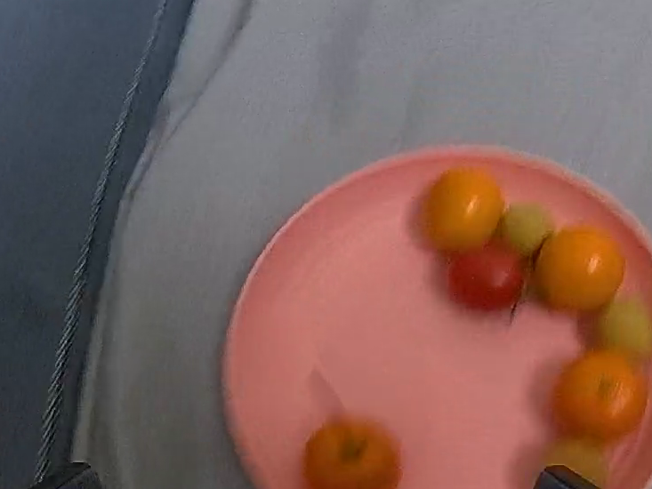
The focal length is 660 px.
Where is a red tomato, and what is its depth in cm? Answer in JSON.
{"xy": [485, 280], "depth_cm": 27.9}
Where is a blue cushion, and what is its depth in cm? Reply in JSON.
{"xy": [16, 31], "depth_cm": 28.1}
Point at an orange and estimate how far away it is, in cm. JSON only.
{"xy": [579, 272], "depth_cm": 26.5}
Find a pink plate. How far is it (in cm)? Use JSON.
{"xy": [347, 320], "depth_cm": 30.3}
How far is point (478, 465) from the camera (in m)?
0.265
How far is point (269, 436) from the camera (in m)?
0.275
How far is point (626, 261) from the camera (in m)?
0.273
